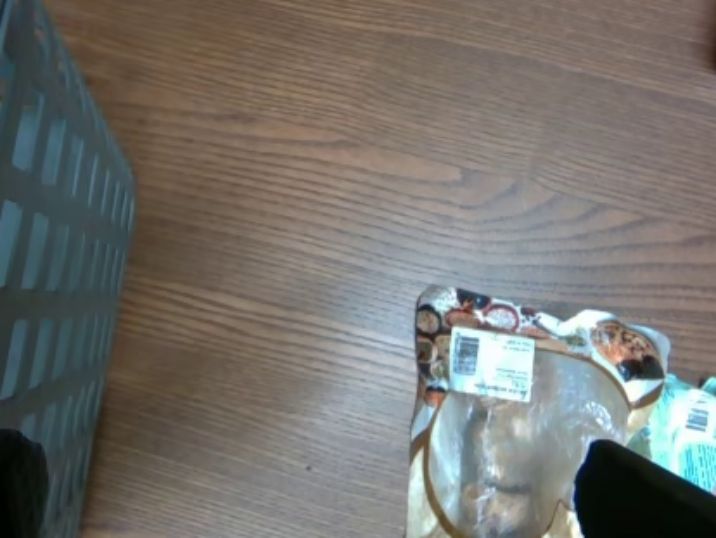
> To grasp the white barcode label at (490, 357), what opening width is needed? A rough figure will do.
0.05 meters.
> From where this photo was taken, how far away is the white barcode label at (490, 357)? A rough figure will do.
0.34 meters.
